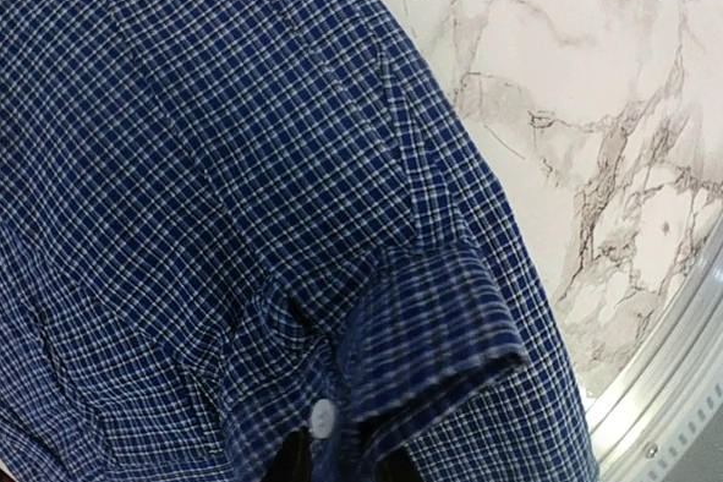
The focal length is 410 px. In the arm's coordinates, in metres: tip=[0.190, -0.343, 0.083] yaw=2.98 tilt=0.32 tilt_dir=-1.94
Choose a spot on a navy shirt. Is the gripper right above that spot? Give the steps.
Navy shirt: at (185, 177)
Where the gripper would land: (343, 449)
Gap right in the picture ≈ -0.052 m
Gap up in the picture ≈ 0.069 m
Picture right, in the arm's axes = (cos(yaw), sin(yaw)) = (cos(2.98), sin(2.98)) = (-0.987, 0.161)
Picture up, in the arm's axes = (-sin(yaw), cos(yaw)) = (-0.161, -0.987)
Move = gap right × picture right + gap up × picture up = -0.052 × (-0.987, 0.161) + 0.069 × (-0.161, -0.987) = (0.040, -0.076) m
Goal = tip + move = (0.190, -0.343) + (0.040, -0.076) = (0.230, -0.419) m
Distance to move = √(0.040² + (-0.076)²) = 0.086 m
Lined up (within 0.02 m)? 0.086 ≥ 0.02, so no
